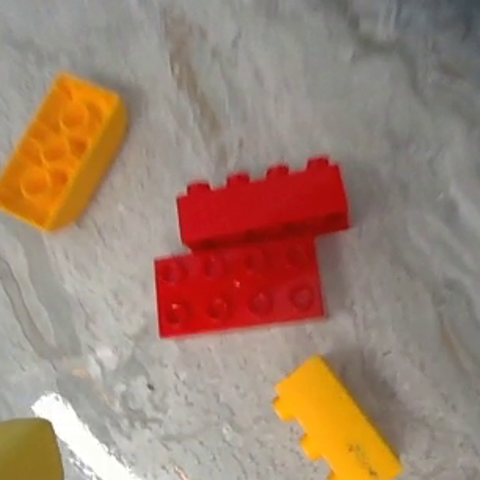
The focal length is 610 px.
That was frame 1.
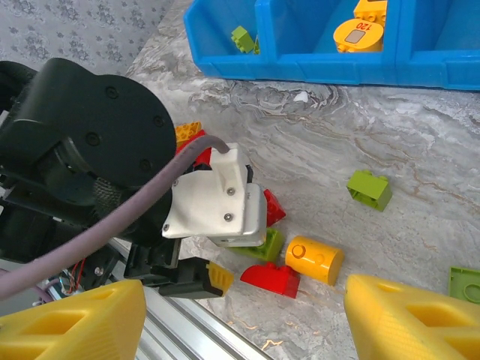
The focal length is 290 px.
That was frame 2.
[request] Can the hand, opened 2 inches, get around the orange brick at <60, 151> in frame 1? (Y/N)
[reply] Y
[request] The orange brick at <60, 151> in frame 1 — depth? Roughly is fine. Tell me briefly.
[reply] 10 inches.
